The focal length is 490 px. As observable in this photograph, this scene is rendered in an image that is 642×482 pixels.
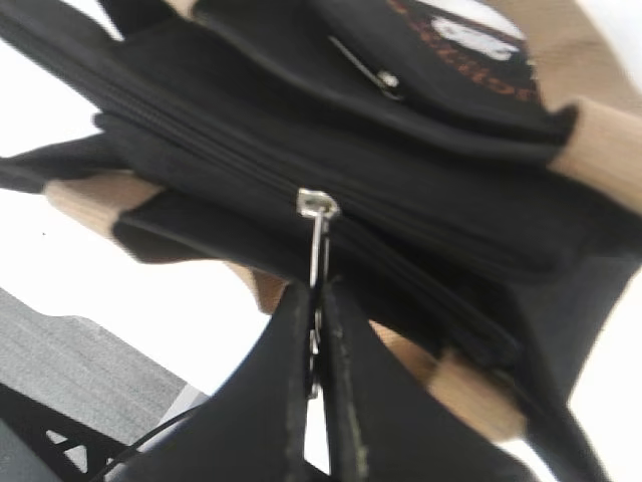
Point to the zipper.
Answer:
[200,140]

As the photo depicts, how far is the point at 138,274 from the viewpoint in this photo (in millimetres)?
387

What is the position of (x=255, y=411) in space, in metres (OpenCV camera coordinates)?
(-0.010, 0.027, 0.070)

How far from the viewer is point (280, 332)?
93 mm

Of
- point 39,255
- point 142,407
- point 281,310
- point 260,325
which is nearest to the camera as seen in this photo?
point 281,310

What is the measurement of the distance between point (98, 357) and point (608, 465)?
134.8 centimetres

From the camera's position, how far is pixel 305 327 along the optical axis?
0.312 feet

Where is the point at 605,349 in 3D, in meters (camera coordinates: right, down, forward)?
(0.162, 0.073, 0.284)

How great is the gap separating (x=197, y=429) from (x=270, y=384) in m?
0.014

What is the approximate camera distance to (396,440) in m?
0.062

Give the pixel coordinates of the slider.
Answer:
(316,204)

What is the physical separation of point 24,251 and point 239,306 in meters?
0.207

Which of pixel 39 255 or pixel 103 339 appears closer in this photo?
pixel 39 255

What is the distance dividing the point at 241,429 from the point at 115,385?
1.474 metres

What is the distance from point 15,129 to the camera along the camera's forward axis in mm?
400

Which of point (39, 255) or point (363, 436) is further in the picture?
point (39, 255)

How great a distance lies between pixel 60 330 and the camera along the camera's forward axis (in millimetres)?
1394

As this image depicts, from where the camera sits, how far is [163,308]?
38.5cm

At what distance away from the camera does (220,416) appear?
0.226 feet
